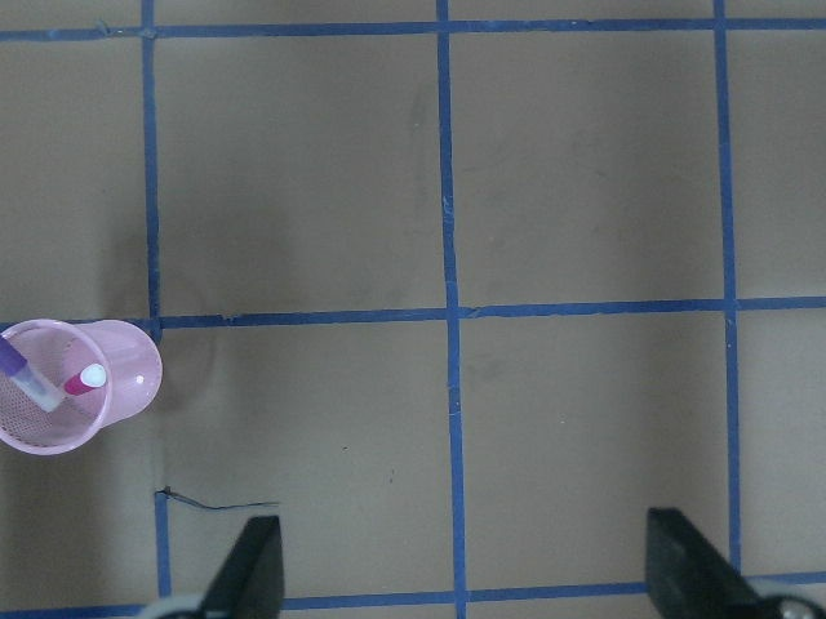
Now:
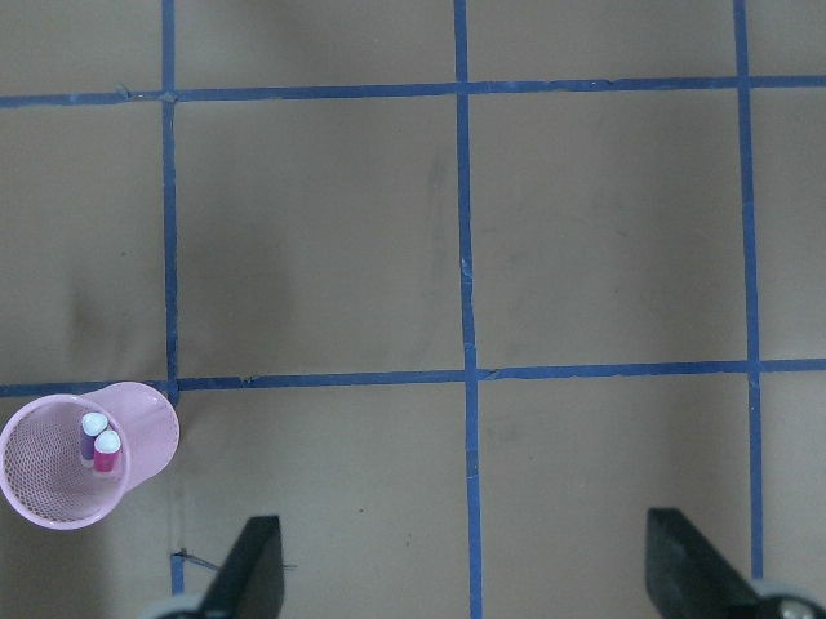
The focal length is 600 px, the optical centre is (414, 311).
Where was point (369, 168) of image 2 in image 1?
[351, 106]
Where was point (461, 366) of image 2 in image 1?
[443, 304]
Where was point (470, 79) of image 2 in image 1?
[451, 17]
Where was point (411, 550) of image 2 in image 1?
[393, 486]
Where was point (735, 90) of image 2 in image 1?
[711, 32]
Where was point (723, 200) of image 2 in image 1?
[700, 140]
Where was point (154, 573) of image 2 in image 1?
[137, 511]
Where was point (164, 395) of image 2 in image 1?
[146, 332]
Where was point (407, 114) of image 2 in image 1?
[388, 52]
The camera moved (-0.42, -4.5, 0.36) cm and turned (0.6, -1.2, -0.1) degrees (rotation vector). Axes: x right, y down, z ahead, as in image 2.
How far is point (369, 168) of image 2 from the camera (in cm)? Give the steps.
Same point in image 1: (351, 106)
Lens distortion: small
With the camera's turn undone = (351, 106) rotated by (-0.6, 1.2, 0.1) degrees = (364, 113)
Shift in y = 113 − 168 = -55 px
Pixels from centre = 113 − 311 = -198 px
Depth = (focal length × move down − pixels from centre × move ahead) ÷ shift = (600 × (-4.5) − (-198) × 0.36) ÷ (-55) = (-2700 − (-71.28)) ÷ (-55) = -2628.72 ÷ (-55) = 47.8 cm
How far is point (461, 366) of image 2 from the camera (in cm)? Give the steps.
Same point in image 1: (443, 304)
Lens distortion: small
With the camera's turn undone = (443, 304) rotated by (-0.6, 1.2, 0.1) degrees = (456, 310)
Shift in y = 310 − 366 = -56 px
Pixels from centre = 310 − 311 = -1 px
Depth = (focal length × move down − pixels from centre × move ahead) ÷ shift = (600 × (-4.5) − (-1) × 0.36) ÷ (-56) = (-2700 − (-0.36)) ÷ (-56) = -2699.64 ÷ (-56) = 48.2 cm
